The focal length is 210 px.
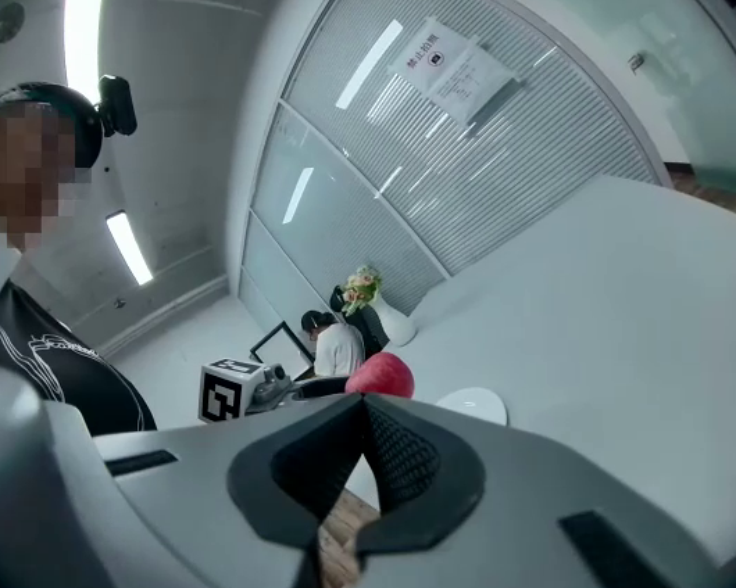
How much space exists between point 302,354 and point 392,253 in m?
1.081

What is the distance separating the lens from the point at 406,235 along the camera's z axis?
115.3cm

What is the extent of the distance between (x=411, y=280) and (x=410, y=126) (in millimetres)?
853

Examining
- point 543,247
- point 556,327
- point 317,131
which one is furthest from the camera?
point 317,131

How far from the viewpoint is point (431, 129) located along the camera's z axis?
0.794 metres

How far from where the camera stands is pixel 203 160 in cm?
211.9

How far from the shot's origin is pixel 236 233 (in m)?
2.429

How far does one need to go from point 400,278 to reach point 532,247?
2.730 ft

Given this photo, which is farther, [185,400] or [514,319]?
[185,400]

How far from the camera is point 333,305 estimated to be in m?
1.725

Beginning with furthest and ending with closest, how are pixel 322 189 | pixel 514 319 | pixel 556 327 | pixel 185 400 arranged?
pixel 185 400, pixel 322 189, pixel 514 319, pixel 556 327

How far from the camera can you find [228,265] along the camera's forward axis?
10.506 ft

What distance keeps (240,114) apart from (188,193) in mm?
1728

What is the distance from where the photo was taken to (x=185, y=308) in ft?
10.707

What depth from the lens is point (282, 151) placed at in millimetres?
1370

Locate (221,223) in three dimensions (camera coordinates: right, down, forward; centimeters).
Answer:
(-214.9, -102.5, 263.6)

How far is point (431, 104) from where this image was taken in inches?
28.72

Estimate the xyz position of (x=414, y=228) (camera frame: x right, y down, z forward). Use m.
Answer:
(0.252, -0.359, 1.096)

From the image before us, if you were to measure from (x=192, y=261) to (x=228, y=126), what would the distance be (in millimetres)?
2504

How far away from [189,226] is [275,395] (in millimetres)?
4022

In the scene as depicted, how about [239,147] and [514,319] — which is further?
[239,147]

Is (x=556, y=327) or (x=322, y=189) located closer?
(x=556, y=327)

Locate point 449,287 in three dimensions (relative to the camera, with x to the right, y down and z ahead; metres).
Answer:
(0.381, -0.029, 0.946)
